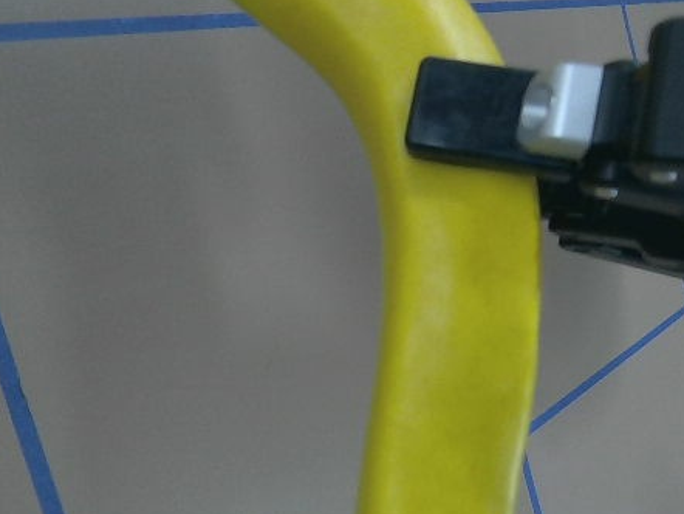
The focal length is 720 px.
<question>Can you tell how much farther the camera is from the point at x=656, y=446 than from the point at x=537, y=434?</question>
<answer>5.9 in.</answer>
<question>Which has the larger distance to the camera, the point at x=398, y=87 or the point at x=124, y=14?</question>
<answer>The point at x=124, y=14.</answer>
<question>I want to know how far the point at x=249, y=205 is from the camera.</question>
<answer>19.5 in.</answer>
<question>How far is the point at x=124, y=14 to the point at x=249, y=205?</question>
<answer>5.6 in.</answer>
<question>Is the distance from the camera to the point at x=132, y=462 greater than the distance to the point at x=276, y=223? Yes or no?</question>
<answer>No.</answer>
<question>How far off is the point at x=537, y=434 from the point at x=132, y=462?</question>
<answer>15.9 in.</answer>
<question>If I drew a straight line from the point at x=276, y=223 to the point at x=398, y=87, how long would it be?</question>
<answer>12.7 in.</answer>
